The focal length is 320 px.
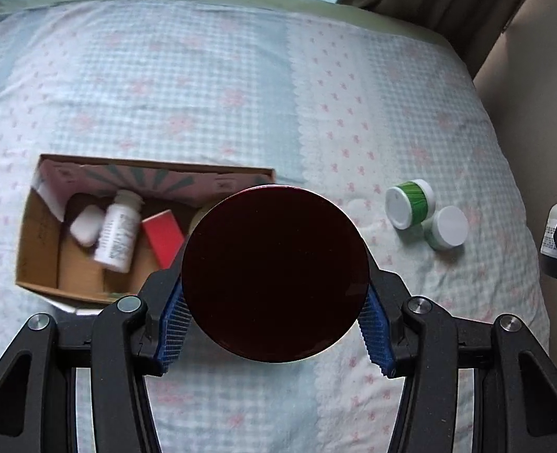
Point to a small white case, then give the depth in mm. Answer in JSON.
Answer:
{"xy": [86, 223], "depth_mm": 378}

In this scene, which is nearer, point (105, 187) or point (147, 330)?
point (147, 330)

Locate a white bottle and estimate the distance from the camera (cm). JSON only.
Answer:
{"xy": [119, 232], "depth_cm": 36.4}

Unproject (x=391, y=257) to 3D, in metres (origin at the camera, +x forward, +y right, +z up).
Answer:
(0.470, 0.170, -0.052)

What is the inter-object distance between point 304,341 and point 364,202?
0.427 m

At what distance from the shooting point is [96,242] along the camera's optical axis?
0.388 meters

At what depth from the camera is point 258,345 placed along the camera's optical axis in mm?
86

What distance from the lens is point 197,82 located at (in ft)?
1.637

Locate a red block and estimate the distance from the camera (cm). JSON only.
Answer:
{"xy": [163, 242], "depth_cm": 37.7}

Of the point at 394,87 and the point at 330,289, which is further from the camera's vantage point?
the point at 394,87

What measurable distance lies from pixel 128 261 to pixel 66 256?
10.2cm

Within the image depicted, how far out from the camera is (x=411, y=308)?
0.252 feet

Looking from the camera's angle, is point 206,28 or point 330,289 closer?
point 330,289

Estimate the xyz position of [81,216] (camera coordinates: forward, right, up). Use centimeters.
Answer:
(38.0, -26.5, 0.3)

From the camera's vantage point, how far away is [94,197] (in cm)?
40.2

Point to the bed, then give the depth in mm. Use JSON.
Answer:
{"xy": [381, 92], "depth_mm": 567}

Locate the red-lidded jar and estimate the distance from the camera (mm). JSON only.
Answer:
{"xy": [275, 273], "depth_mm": 85}

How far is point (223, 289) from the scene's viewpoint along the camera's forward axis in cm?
8.4

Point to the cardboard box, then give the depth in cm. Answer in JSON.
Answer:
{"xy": [38, 244], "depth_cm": 31.8}

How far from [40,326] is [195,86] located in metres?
0.513

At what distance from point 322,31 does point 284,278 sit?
2.189ft

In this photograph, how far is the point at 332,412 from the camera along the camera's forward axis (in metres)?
0.377

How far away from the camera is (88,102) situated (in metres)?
0.448
